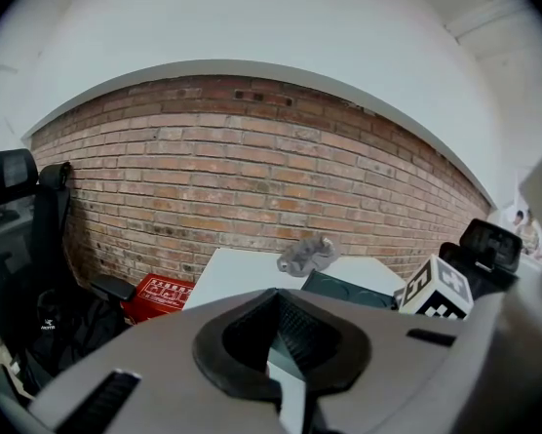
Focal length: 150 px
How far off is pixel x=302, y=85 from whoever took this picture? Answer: Depth: 42.7 cm.
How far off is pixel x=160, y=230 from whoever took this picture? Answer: Depth: 58.2 cm.
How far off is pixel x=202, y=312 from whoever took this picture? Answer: Depth: 6.9 cm.
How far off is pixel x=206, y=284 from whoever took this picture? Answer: Depth: 39.0 cm.
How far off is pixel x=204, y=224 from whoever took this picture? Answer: Depth: 58.8 cm.
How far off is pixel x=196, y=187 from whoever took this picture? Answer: Depth: 54.9 cm.
